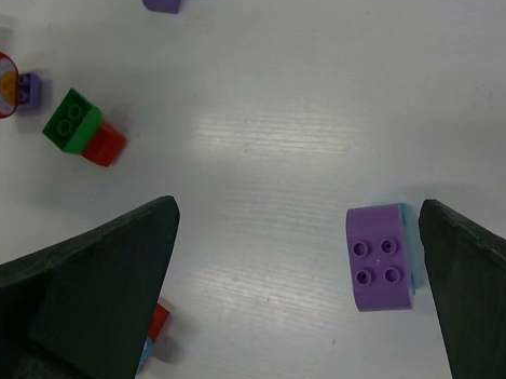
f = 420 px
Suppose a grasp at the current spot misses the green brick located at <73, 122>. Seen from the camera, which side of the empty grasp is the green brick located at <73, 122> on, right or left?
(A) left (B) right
A
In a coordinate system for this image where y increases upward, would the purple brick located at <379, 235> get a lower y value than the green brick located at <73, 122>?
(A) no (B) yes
B
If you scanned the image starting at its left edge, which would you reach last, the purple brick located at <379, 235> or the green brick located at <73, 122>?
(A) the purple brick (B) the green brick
A
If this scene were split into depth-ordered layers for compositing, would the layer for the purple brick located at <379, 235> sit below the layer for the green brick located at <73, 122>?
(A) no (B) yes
A
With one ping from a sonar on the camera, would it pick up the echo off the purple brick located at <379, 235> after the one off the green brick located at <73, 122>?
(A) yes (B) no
B
